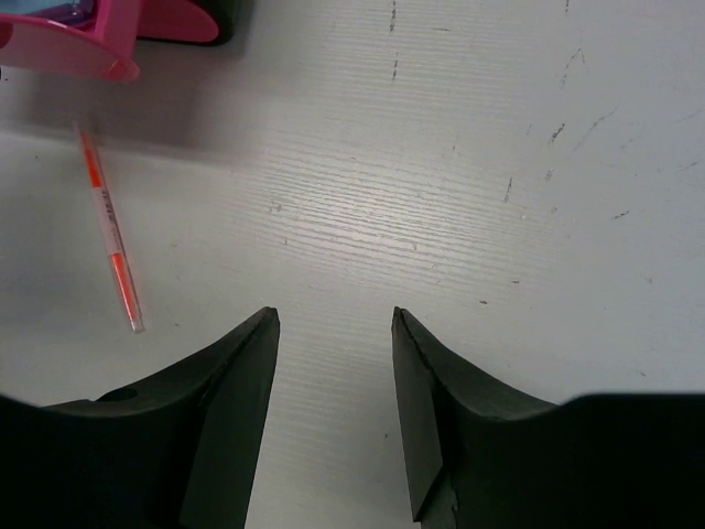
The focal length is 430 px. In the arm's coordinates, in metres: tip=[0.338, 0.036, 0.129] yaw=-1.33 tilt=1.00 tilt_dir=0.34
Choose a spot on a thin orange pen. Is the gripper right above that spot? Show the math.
Thin orange pen: pixel (101, 197)
Spot straight below the gripper: (372, 318)
Gap right in the image ≈ -0.187 m
Gap up in the image ≈ 0.081 m
Image right, in the arm's axes = (cos(yaw), sin(yaw)) = (cos(-1.33), sin(-1.33)) = (0.238, -0.971)
Image up, in the arm's axes = (-sin(yaw), cos(yaw)) = (0.971, 0.238)
Move = gap right × image right + gap up × image up = -0.187 × (0.238, -0.971) + 0.081 × (0.971, 0.238) = (0.034, 0.201) m
Goal = tip + move = (0.338, 0.036) + (0.034, 0.201) = (0.372, 0.237) m
Distance to move = √(0.034² + 0.201²) = 0.204 m
Lined up (within 0.02 m)? 0.204 ≥ 0.02, so no
